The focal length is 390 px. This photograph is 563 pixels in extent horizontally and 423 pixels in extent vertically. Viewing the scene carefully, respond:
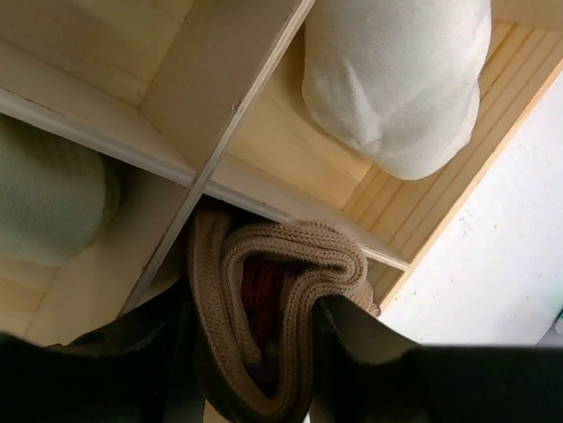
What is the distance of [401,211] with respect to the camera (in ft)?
0.554

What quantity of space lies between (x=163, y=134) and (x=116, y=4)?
0.117 feet

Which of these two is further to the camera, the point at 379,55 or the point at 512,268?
the point at 512,268

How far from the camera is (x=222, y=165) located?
11.2cm

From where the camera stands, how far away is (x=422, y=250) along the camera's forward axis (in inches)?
6.26

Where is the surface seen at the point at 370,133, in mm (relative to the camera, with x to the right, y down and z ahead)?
(28, -24, 122)

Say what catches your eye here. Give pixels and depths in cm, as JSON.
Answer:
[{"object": "divider", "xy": [228, 91], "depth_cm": 8.5}, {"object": "tan sock", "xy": [235, 307], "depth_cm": 10.6}, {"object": "pale olive-green roll", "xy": [25, 193], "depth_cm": 7.4}, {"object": "white roll", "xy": [395, 70], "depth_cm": 10.2}]

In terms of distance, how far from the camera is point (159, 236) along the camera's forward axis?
0.088 meters

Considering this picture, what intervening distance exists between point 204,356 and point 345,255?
0.157 ft

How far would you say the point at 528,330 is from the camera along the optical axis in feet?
1.946

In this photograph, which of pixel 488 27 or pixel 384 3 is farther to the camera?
pixel 488 27

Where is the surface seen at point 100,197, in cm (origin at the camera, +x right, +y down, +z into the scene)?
(-4.1, -0.3, 8.7)

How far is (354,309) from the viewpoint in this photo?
0.307ft

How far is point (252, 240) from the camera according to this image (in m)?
0.108

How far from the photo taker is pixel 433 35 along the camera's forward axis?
95 millimetres

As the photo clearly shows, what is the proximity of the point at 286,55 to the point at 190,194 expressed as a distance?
2.85 inches

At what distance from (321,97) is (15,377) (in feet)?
0.329

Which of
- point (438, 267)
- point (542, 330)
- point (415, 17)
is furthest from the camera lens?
point (542, 330)
